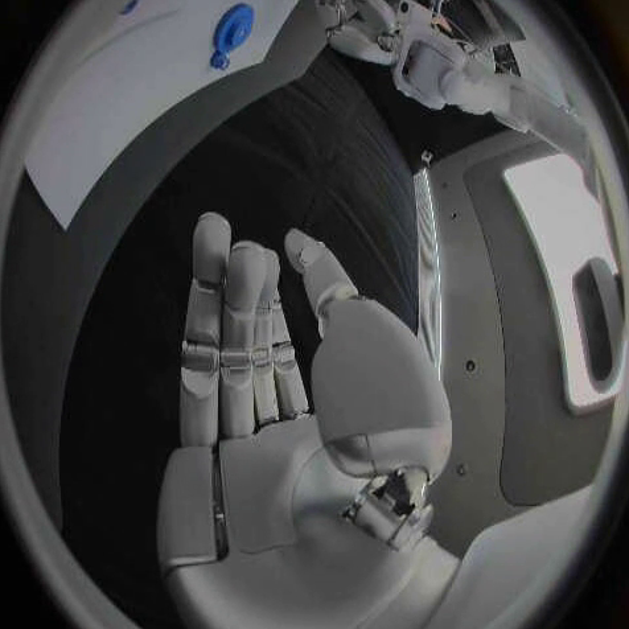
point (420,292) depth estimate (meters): 1.87
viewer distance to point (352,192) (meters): 1.11
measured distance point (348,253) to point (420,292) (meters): 1.35
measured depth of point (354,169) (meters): 1.17
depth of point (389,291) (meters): 1.33
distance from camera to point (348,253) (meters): 1.02
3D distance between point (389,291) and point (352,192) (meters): 0.66
